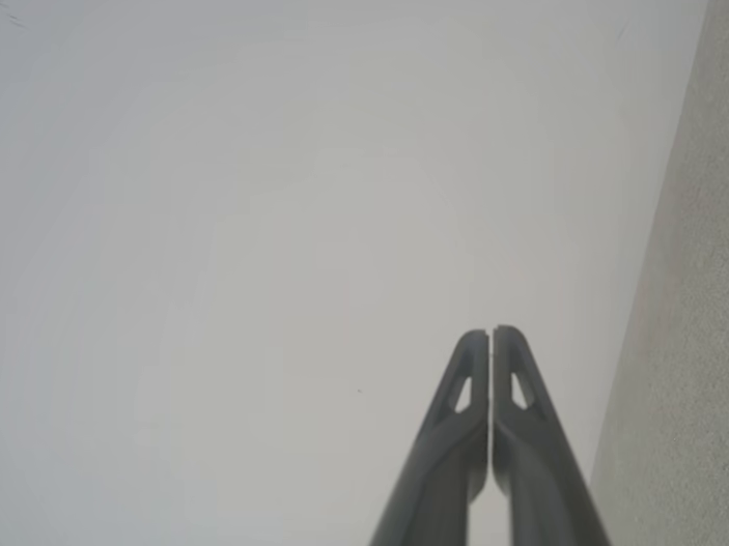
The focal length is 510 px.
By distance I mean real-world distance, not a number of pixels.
Query: Between pixel 676,256 and pixel 677,321, what's the distance?
Result: 46 mm
Query: Please report the distance between the lens and pixel 683,397.
Result: 289 mm
Query: Does pixel 664,268 sit beyond the 200 mm mark from the camera?
Result: Yes
